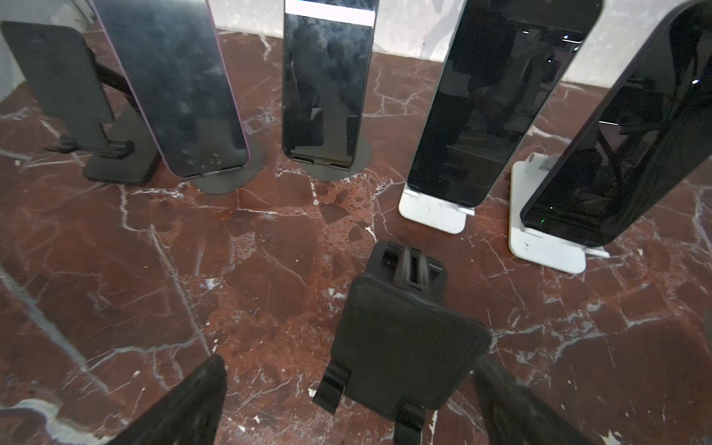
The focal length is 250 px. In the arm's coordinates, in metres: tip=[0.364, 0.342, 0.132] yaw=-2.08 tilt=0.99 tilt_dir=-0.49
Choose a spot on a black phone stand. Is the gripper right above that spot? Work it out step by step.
Black phone stand: pixel (406, 348)
Spot straight below the gripper: (353, 371)
Gap right in the image ≈ 0.027 m
Gap up in the image ≈ 0.009 m
Image right, in the arm's axes = (cos(yaw), sin(yaw)) = (cos(-2.08), sin(-2.08)) = (-0.487, -0.873)
Image up, in the arm's axes = (-sin(yaw), cos(yaw)) = (0.873, -0.487)
Move = gap right × image right + gap up × image up = 0.027 × (-0.487, -0.873) + 0.009 × (0.873, -0.487) = (-0.005, -0.028) m
Target = tip + move = (0.364, 0.342) + (-0.005, -0.028) = (0.359, 0.314) m
Length of the move = √((-0.005)² + (-0.028)²) = 0.028 m
Lined up (within 0.02 m)? 0.028 ≥ 0.02, so no
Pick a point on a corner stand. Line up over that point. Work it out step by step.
Corner stand: pixel (218, 183)
Spot straight below the gripper: (353, 371)
Gap right in the image ≈ -0.146 m
Gap up in the image ≈ 0.168 m
Image right, in the arm's axes = (cos(yaw), sin(yaw)) = (cos(-2.08), sin(-2.08)) = (-0.487, -0.873)
Image up, in the arm's axes = (-sin(yaw), cos(yaw)) = (0.873, -0.487)
Move = gap right × image right + gap up × image up = -0.146 × (-0.487, -0.873) + 0.168 × (0.873, -0.487) = (0.218, 0.046) m
Target = tip + move = (0.364, 0.342) + (0.218, 0.046) = (0.582, 0.388) m
Length of the move = √(0.218² + 0.046²) = 0.223 m
Lined up before the move (within 0.02 m)? 0.223 ≥ 0.02, so no
